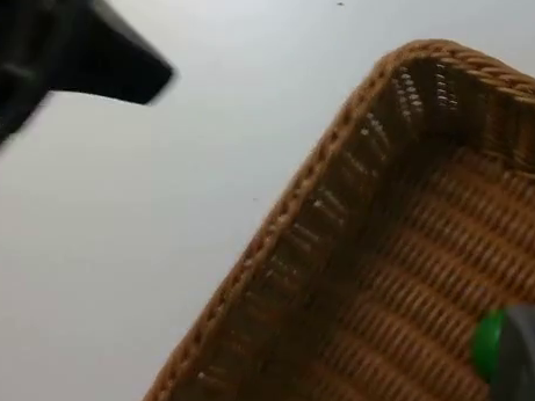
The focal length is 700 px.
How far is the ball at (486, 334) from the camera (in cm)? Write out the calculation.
Physical size ≈ 3.7 cm
Opposite edges: (481, 377), (490, 310)
Size in pixels = √((490 - 481)² + (377 - 310)²) = 68 px
Distance from the camera = focal length · physical size / size in pixels = 700 · 3.7 / 68 = 38.1 cm
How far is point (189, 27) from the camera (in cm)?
53.8
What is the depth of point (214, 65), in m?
0.523
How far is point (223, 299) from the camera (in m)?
0.408
